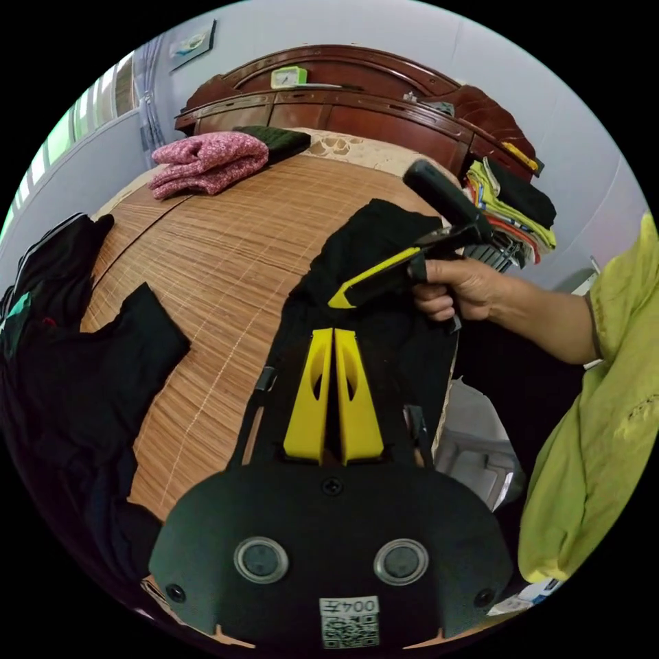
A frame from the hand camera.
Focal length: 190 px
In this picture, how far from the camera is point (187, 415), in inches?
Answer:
Estimated at 7.6 in.
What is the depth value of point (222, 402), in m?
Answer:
That's 0.209 m.
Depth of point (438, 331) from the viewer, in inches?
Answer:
Point (438, 331) sits about 9.8 in away.
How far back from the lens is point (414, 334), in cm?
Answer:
Point (414, 334) sits about 25.0 cm away.
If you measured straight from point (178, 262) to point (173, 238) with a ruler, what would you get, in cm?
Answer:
About 10.6 cm, straight-line.
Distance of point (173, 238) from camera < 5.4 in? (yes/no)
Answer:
No
